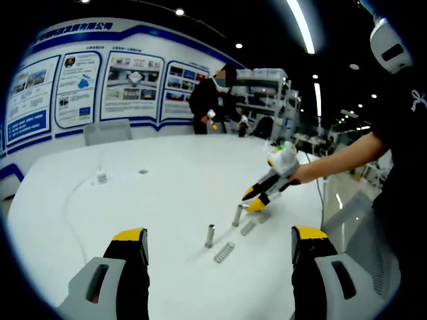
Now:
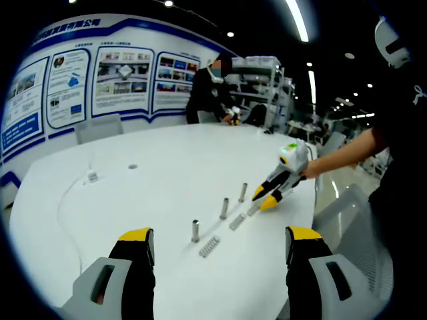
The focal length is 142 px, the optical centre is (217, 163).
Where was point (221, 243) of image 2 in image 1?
[235, 249]
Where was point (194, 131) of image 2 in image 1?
[202, 141]
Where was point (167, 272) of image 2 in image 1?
[179, 276]
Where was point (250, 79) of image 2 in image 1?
[257, 91]
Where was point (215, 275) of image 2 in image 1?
[228, 279]
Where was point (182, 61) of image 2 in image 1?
[191, 70]
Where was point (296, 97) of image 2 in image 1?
[302, 109]
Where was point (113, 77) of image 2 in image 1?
[123, 83]
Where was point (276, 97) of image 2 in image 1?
[283, 110]
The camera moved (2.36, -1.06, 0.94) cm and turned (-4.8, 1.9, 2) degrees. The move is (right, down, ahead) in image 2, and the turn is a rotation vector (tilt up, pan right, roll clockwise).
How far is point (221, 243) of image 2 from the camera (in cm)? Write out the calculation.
Match in image 1: (235, 249)
Lens distortion: too large to triangulate
Estimated depth ≈ 25.3 cm
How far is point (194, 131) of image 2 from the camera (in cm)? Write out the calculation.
Match in image 1: (202, 141)
Lens distortion: small
Corrected for the turn = (202, 141) rotated by (4.8, -1.9, -2) degrees = (196, 129)
Parallax in x = 196 - 194 = 2 px, too small to triangulate
Estimated depth ≈ 109.8 cm
